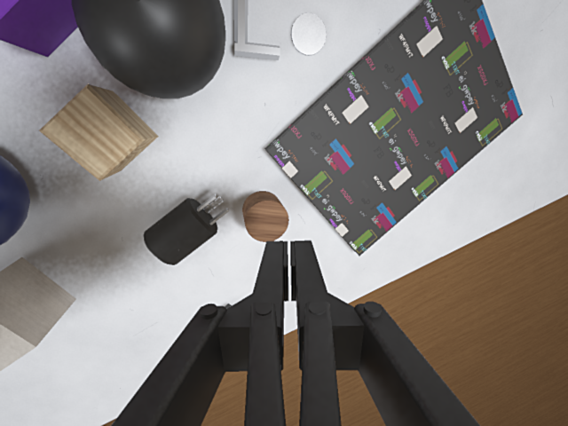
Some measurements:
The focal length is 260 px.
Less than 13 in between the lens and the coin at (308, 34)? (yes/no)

Yes.

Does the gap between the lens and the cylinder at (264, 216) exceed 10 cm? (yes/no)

Yes.

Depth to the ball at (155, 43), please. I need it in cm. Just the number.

10.7

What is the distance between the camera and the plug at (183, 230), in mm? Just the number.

170

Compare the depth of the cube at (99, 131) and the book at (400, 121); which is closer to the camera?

cube

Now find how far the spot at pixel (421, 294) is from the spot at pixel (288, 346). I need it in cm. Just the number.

87.0

